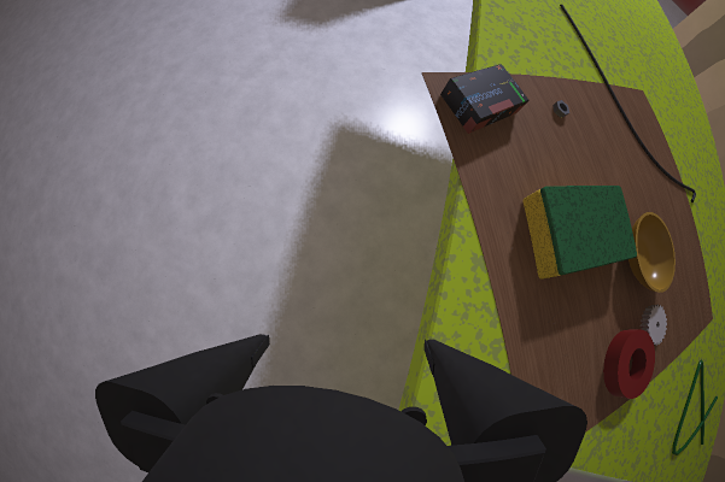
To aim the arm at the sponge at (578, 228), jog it 174 millimeters right and 35 millimeters up.
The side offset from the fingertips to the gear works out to 308 millimeters right.
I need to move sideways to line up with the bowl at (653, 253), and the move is 323 millimeters right.
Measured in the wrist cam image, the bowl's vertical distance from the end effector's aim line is 4 millimeters up.
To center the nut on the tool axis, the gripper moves 212 millimeters right and 156 millimeters up.
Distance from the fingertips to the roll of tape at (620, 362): 270 millimeters.
